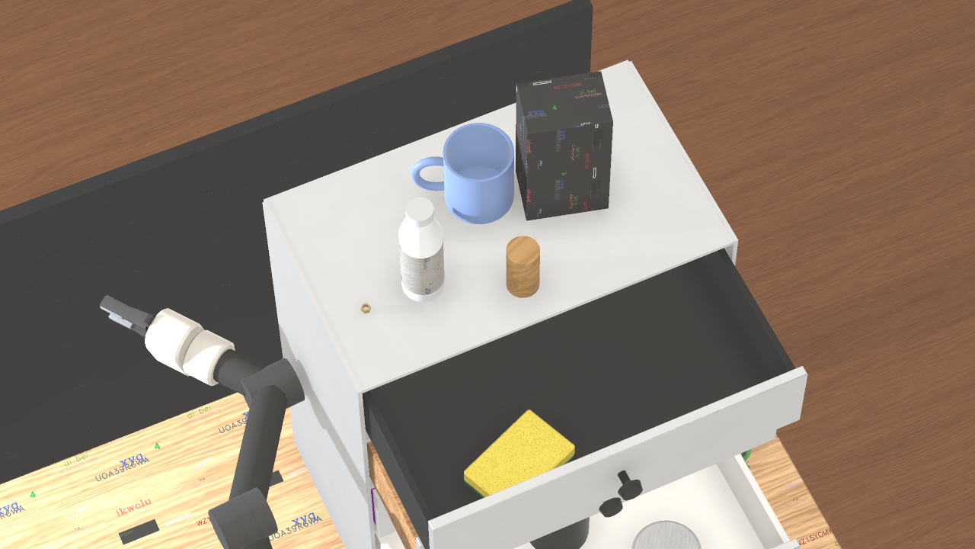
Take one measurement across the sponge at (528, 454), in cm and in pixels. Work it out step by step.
Actual span ≈ 11.3 cm
Opposite edges: (484, 497), (555, 429)
Span in the image = √((555 − 484)² + (497 − 429)²) = 98 px
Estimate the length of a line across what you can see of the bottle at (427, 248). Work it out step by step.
Actual span ≈ 4.6 cm
Opposite edges: (400, 250), (443, 248)
Span in the image = √((443 − 400)² + (250 − 248)²) = 43 px
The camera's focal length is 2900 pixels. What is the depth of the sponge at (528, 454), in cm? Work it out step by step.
Distance from the camera = focal length × actual span ÷ span in the image = 2900 × 11.3 ÷ 98 = 334.4 cm
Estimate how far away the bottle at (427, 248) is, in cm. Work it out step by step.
Distance from the camera = focal length × actual span ÷ span in the image = 2900 × 4.6 ÷ 43 = 310.2 cm
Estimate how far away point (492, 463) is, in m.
3.20
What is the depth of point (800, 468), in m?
4.79
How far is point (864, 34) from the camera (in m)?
5.25
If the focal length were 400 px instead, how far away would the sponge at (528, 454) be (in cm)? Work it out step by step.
Distance from the camera = focal length × actual span ÷ span in the image = 400 × 11.3 ÷ 98 = 46.1 cm
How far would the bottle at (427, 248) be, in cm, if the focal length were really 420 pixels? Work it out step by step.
Distance from the camera = focal length × actual span ÷ span in the image = 420 × 4.6 ÷ 43 = 44.9 cm
